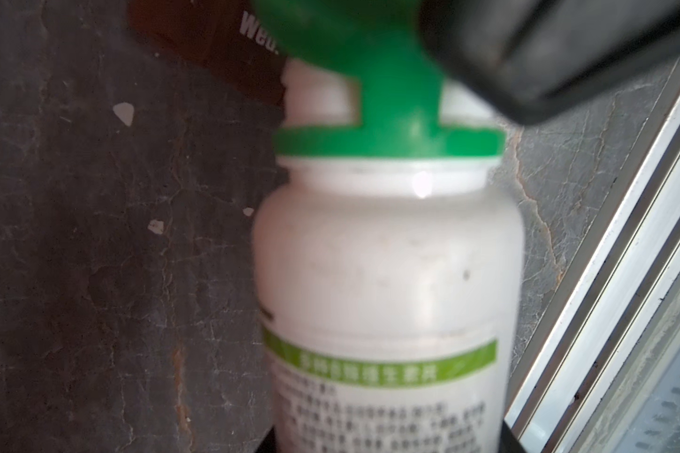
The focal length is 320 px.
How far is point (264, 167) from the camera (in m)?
0.15
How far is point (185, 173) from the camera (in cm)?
14.8
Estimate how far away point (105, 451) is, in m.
0.18
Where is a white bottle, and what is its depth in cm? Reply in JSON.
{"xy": [389, 241], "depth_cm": 4.3}
